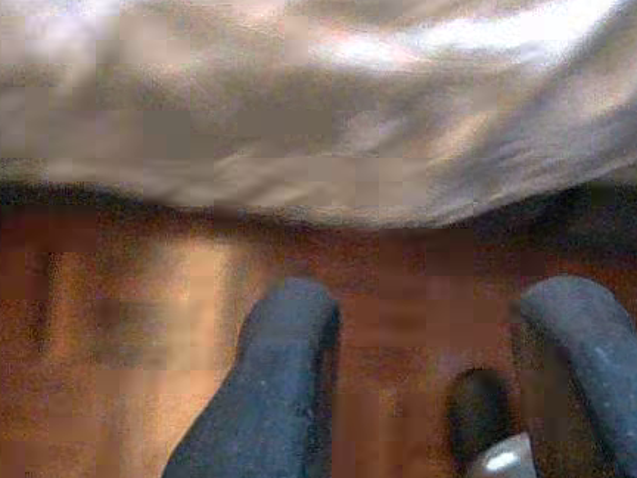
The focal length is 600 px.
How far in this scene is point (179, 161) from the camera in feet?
1.19

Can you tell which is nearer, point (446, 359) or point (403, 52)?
point (403, 52)

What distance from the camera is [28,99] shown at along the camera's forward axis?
12.29 inches

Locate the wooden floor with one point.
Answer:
[84, 363]

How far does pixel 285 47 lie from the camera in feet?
0.88

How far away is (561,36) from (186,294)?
21.23 inches

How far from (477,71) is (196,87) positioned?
0.13 m

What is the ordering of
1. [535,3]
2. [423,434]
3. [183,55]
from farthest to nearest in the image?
[423,434]
[183,55]
[535,3]

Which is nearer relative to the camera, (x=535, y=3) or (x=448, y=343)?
(x=535, y=3)

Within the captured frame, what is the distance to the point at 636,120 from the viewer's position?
0.848 feet

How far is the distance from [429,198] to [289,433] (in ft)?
0.94

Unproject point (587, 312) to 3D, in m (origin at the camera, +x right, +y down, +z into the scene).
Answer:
(0.035, 0.009, 0.073)

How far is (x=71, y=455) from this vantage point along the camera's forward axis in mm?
706

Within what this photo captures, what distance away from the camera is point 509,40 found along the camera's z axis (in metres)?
0.25

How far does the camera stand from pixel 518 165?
30.2 cm

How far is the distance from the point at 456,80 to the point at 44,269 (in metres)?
0.62

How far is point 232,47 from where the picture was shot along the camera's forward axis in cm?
27.4

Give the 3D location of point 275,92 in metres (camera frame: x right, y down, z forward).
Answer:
(-0.020, -0.068, 0.285)
